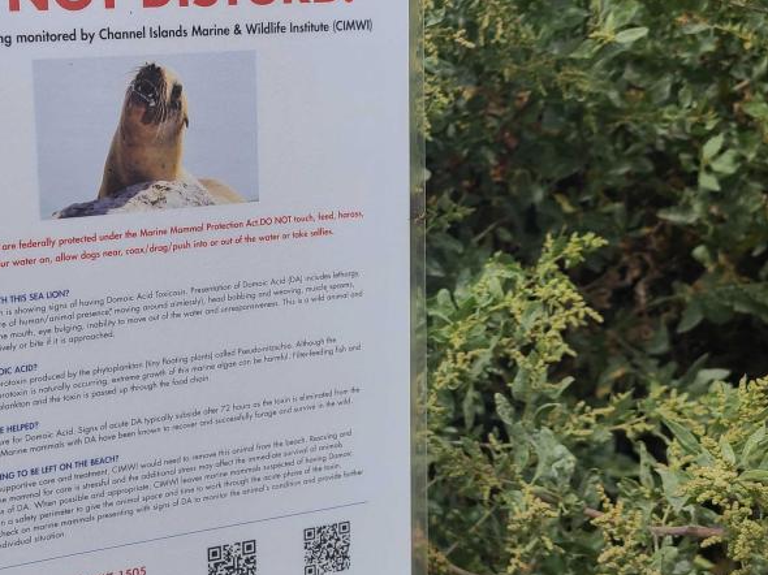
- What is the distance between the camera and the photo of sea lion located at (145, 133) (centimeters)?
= 69.9
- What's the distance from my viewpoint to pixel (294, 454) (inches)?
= 29.6
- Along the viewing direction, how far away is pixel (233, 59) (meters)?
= 0.720
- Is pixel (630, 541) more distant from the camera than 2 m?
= No.
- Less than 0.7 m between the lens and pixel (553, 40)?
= No.
